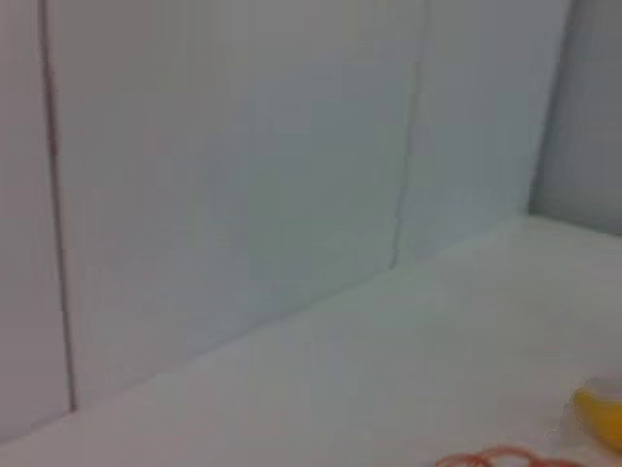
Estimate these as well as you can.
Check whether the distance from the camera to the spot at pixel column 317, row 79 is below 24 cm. No.
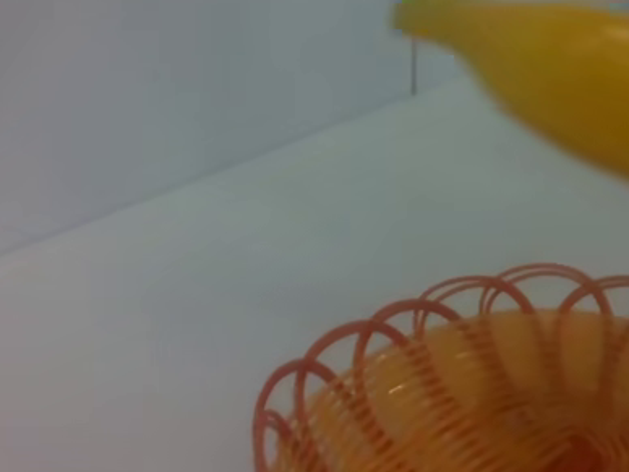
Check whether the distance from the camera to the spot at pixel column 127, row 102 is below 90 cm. Yes.
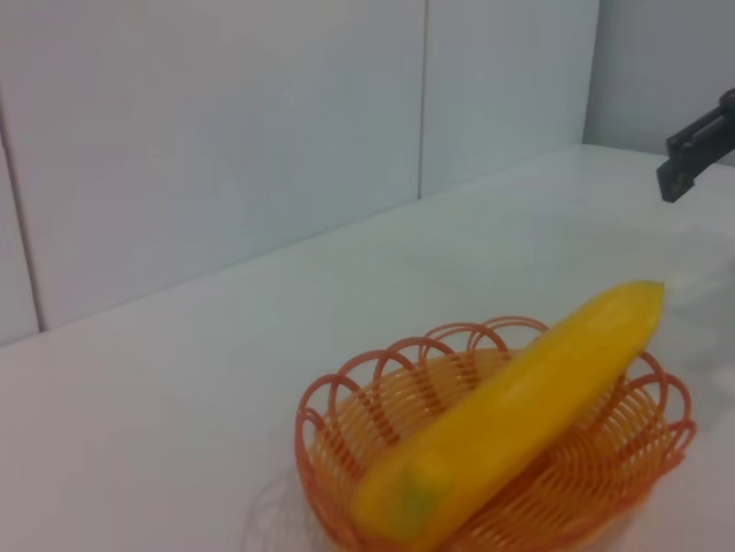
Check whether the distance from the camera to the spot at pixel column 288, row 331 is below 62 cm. Yes.
